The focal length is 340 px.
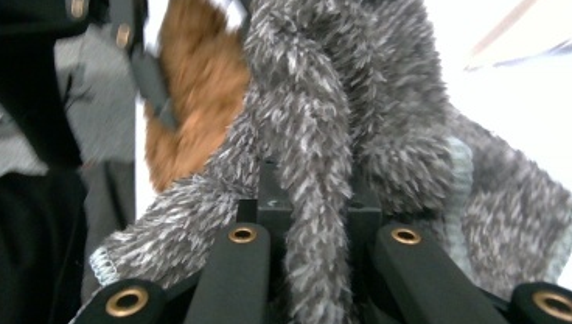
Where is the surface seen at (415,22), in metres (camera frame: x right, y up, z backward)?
(0.039, 0.042, -0.103)

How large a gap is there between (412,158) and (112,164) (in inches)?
15.61

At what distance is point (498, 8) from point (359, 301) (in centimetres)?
42.6

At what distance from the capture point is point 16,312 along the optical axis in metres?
0.247

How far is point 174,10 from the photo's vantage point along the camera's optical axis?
170 mm

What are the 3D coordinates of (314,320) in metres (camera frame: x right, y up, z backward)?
(0.006, -0.032, -0.068)

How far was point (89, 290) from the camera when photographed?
290 mm

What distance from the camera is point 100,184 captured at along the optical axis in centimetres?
36.9

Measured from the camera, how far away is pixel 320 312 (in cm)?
6.9

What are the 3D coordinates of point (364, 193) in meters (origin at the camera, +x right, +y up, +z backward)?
(0.019, -0.008, -0.084)

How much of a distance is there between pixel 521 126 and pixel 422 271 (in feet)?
0.932

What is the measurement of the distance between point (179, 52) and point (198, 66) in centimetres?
1.3

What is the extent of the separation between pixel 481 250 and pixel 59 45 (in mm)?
1804

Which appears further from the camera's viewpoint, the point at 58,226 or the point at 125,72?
the point at 125,72

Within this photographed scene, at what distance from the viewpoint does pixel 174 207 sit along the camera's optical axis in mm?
90

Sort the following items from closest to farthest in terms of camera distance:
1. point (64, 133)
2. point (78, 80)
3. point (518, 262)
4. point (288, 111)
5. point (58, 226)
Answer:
point (288, 111), point (518, 262), point (58, 226), point (64, 133), point (78, 80)

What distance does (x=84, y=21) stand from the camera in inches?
5.86

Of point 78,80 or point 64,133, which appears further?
point 78,80

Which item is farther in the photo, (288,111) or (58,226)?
(58,226)

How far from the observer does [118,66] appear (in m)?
1.360

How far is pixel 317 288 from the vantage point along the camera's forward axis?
0.070 metres

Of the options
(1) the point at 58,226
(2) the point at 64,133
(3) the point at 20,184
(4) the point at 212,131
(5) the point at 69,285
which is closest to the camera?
(4) the point at 212,131

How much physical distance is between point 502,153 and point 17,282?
1.084 ft
